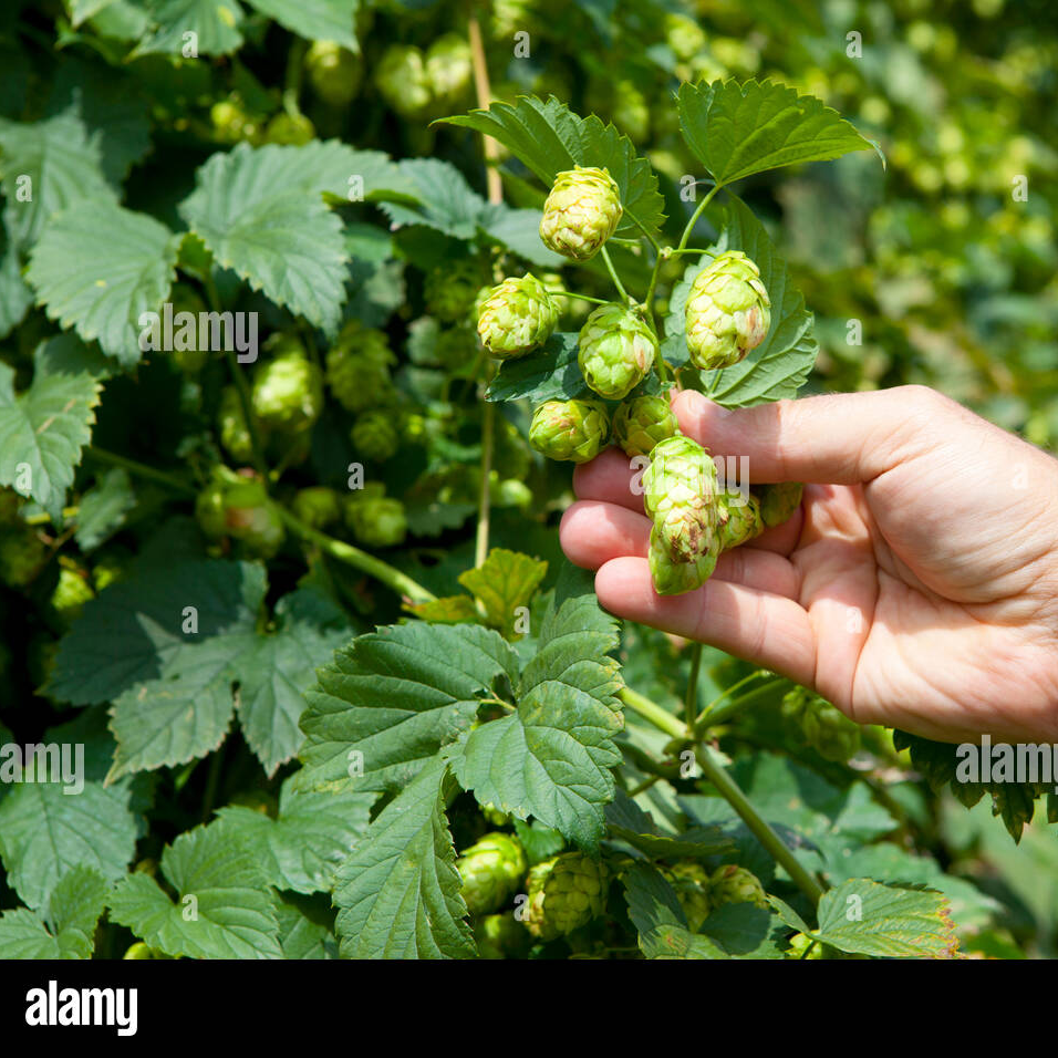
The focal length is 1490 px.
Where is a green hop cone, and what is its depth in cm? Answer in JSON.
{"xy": [683, 498], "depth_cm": 41.6}
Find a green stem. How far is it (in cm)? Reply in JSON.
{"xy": [726, 790], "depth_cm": 49.9}
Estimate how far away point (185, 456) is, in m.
0.55
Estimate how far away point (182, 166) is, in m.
0.57
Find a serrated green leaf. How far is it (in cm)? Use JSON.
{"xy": [556, 726], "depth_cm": 42.8}
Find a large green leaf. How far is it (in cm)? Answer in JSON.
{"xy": [194, 661], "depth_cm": 49.8}
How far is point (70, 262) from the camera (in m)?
0.50
